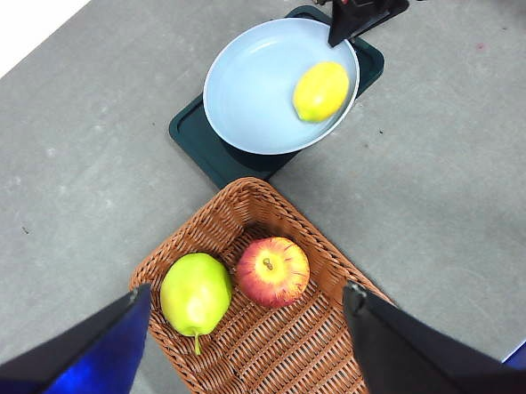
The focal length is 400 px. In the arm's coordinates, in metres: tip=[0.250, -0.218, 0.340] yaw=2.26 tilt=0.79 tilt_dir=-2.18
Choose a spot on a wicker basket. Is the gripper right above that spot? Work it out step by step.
Wicker basket: at (312, 373)
Spot straight below the gripper: (330, 354)
Gap right in the picture ≈ -0.019 m
Gap up in the picture ≈ -0.019 m
Picture right, in the arm's axes = (cos(yaw), sin(yaw)) = (cos(2.26), sin(2.26)) = (-0.636, 0.772)
Picture up, in the arm's axes = (-sin(yaw), cos(yaw)) = (-0.772, -0.636)
Move = gap right × picture right + gap up × picture up = -0.019 × (-0.636, 0.772) + (-0.019) × (-0.772, -0.636) = (0.027, -0.003) m
Goal = tip + move = (0.250, -0.218) + (0.027, -0.003) = (0.277, -0.221) m
Distance to move = √(0.027² + (-0.003)²) = 0.027 m
Lined up (within 0.02 m)? 0.027 ≥ 0.02, so no
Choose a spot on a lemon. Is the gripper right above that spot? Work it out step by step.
Lemon: at (321, 91)
Spot straight below the gripper: (330, 354)
Gap right in the picture ≈ 0.018 m, after correcting for the viewing angle (in raw pixels, the point is left of the landing spot)
Gap up in the picture ≈ 0.296 m
Picture right, in the arm's axes = (cos(yaw), sin(yaw)) = (cos(2.26), sin(2.26)) = (-0.636, 0.772)
Picture up, in the arm's axes = (-sin(yaw), cos(yaw)) = (-0.772, -0.636)
Move = gap right × picture right + gap up × picture up = 0.018 × (-0.636, 0.772) + 0.296 × (-0.772, -0.636) = (-0.240, -0.174) m
Goal = tip + move = (0.250, -0.218) + (-0.240, -0.174) = (0.010, -0.392) m
Distance to move = √((-0.240)² + (-0.174)²) = 0.296 m
Lined up (within 0.02 m)? 0.296 ≥ 0.02, so no
